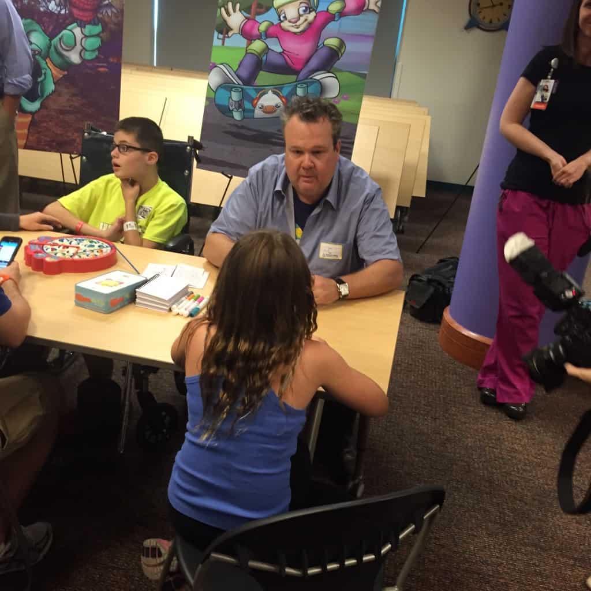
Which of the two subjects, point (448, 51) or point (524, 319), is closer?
point (524, 319)

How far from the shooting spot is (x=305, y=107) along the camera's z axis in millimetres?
1759

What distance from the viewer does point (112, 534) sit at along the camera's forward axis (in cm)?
164

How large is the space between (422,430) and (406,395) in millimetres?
281

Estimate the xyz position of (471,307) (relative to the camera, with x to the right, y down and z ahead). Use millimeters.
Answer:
(899, 63, 2697)

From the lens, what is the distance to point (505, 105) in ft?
7.66

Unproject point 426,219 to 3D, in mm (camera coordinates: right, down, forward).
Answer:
(1487, -870, 6000)

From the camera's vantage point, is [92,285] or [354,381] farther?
[92,285]

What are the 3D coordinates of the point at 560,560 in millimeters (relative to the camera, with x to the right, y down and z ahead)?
(852, 852, 1698)

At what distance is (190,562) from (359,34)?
2.56 metres

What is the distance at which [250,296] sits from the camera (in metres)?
0.96

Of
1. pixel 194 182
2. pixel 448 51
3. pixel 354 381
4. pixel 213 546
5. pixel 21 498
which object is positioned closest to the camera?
pixel 213 546

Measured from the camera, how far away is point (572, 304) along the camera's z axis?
3.04 feet

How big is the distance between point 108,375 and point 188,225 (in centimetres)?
86

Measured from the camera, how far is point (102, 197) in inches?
94.5

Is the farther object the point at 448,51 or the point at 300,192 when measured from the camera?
the point at 448,51

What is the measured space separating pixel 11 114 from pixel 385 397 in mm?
2580

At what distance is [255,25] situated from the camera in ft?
9.30

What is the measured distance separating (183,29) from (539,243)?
6.83 metres

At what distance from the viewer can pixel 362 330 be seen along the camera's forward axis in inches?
59.6

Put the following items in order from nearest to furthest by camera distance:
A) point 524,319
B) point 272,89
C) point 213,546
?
point 213,546 < point 524,319 < point 272,89

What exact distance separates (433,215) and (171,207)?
4.46 metres

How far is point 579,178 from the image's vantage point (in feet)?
6.64
